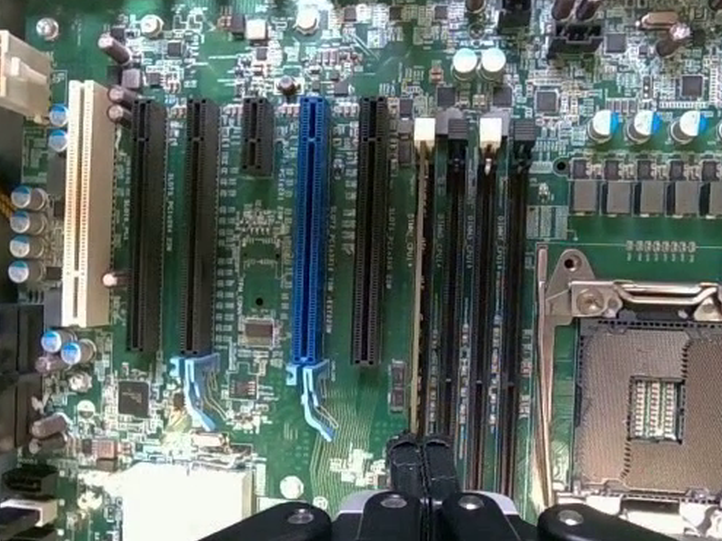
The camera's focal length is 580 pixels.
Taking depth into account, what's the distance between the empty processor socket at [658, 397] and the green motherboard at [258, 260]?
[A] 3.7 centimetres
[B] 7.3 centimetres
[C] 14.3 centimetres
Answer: [C] 14.3 centimetres
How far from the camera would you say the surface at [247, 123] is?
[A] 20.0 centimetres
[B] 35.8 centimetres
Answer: [A] 20.0 centimetres
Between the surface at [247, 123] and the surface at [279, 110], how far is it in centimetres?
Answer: 1.4 centimetres
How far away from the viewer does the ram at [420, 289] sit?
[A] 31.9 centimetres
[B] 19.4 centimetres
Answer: [B] 19.4 centimetres
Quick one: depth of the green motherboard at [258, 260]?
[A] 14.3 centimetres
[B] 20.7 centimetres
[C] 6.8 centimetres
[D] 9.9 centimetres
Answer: [B] 20.7 centimetres
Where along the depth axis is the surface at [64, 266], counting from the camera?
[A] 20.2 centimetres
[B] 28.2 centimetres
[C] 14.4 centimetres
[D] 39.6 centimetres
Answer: [A] 20.2 centimetres
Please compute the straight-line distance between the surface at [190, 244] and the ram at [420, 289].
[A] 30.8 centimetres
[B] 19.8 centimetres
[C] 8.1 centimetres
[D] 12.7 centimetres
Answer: [C] 8.1 centimetres
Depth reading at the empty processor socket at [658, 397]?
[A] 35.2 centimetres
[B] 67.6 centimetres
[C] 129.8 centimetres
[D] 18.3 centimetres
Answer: [D] 18.3 centimetres
